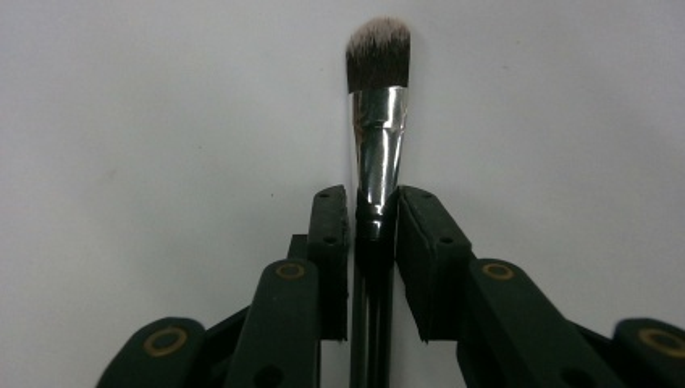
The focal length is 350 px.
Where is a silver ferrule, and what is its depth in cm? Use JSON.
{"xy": [377, 104], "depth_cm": 8.8}
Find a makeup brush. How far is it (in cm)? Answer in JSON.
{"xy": [377, 55], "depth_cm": 8.6}
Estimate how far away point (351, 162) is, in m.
0.113
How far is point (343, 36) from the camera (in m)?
0.115
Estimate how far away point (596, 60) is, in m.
0.114
